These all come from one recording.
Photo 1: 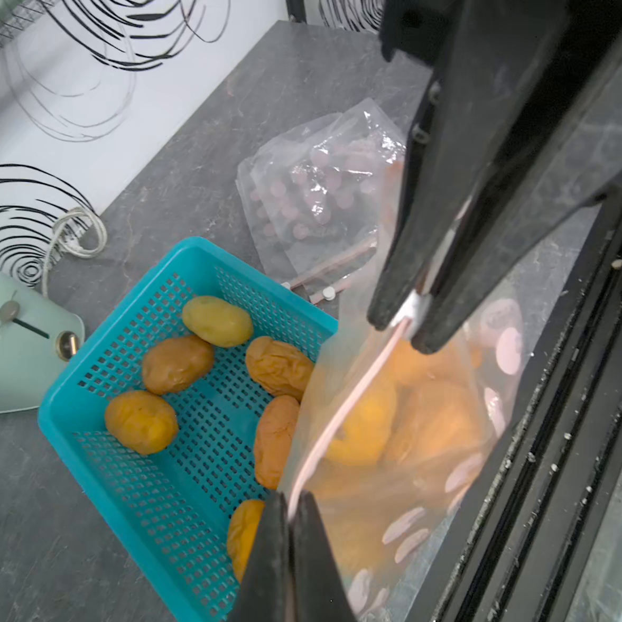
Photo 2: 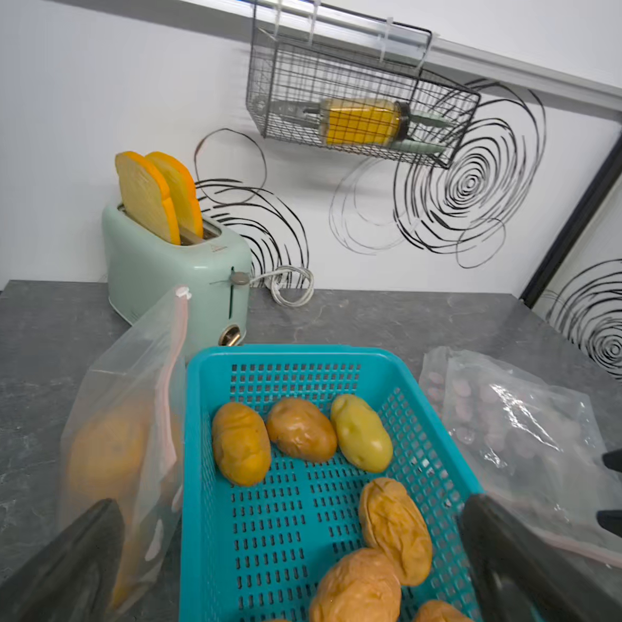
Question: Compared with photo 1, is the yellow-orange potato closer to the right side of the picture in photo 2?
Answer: yes

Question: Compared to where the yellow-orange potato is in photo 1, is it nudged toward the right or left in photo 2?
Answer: right

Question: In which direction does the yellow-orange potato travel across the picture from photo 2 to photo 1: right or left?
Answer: left

